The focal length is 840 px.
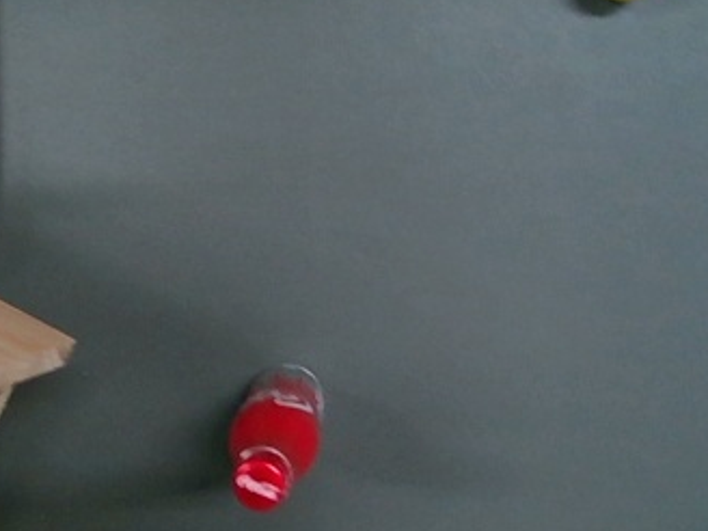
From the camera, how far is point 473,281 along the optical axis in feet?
1.947

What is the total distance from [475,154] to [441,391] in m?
0.169

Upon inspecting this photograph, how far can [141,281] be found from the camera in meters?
0.586

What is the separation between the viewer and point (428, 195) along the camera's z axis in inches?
23.14

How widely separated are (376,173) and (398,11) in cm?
10.9

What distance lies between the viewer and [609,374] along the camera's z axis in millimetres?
602

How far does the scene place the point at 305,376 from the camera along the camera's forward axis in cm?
58.5

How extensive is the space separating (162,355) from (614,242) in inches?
12.90

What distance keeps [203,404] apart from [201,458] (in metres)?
0.041

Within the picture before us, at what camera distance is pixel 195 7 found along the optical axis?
0.572 metres

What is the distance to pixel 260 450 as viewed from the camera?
43.7 centimetres

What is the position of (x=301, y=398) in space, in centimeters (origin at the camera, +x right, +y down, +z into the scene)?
(-3.4, 8.5, 52.7)

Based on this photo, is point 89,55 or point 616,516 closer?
point 89,55

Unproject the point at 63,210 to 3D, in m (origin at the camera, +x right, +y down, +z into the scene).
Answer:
(-0.207, -0.039, 0.580)

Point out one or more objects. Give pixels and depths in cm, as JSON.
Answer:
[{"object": "red bottle", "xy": [275, 437], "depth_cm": 45.7}]

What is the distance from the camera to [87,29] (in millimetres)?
571
